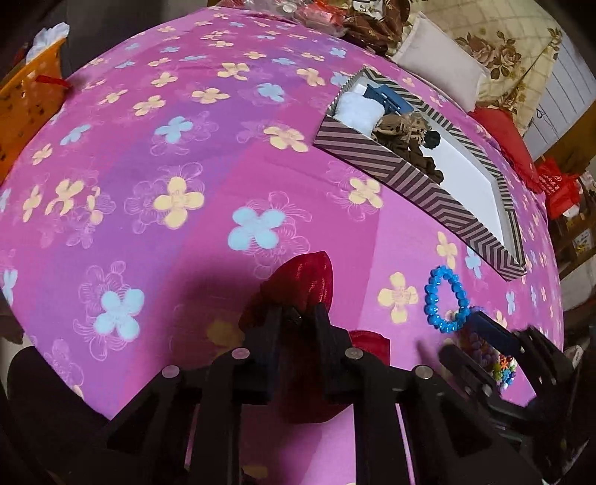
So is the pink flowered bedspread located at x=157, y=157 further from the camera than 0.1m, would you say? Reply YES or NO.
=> YES
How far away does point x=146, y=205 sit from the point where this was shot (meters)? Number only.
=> 0.141
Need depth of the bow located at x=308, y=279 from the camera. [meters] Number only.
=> 0.125
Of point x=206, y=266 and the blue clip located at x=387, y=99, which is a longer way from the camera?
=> blue clip located at x=387, y=99
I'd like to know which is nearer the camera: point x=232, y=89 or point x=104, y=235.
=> point x=104, y=235
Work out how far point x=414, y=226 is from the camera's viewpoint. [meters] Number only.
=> 0.203
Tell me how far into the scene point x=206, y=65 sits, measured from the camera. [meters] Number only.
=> 0.231
